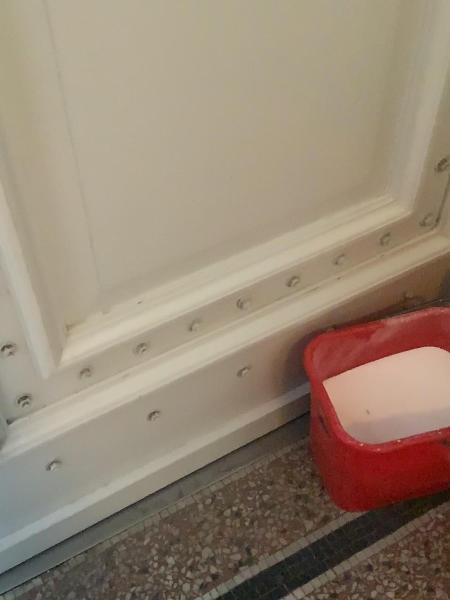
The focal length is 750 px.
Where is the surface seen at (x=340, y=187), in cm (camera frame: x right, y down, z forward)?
(17, -16, 110)

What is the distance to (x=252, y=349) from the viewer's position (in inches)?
48.3

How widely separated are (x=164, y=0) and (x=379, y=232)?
59cm

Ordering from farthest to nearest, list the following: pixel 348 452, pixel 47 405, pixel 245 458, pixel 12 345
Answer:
1. pixel 245 458
2. pixel 348 452
3. pixel 47 405
4. pixel 12 345

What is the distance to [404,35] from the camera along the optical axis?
3.19ft

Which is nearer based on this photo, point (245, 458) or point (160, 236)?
point (160, 236)

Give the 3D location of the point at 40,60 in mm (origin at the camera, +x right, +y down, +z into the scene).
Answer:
(-178, -232, 728)

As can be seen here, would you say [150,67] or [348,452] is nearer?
[150,67]

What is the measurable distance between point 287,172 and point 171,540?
670 mm

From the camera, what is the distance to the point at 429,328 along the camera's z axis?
4.30 feet

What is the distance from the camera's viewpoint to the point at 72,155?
2.69 feet

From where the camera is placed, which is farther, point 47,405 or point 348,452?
point 348,452

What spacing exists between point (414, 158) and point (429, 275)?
34 cm

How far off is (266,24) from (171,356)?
498 millimetres

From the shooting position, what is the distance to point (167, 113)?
33.2 inches

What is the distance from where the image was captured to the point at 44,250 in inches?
35.1

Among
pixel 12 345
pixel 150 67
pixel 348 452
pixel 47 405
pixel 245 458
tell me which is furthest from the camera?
pixel 245 458

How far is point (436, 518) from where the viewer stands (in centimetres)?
131

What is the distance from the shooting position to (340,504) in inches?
50.7

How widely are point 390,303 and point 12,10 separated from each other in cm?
88

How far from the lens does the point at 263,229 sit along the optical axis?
42.1 inches

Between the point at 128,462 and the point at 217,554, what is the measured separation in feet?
0.72

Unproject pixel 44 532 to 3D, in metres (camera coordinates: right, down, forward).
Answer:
(-0.30, 0.39, 1.24)
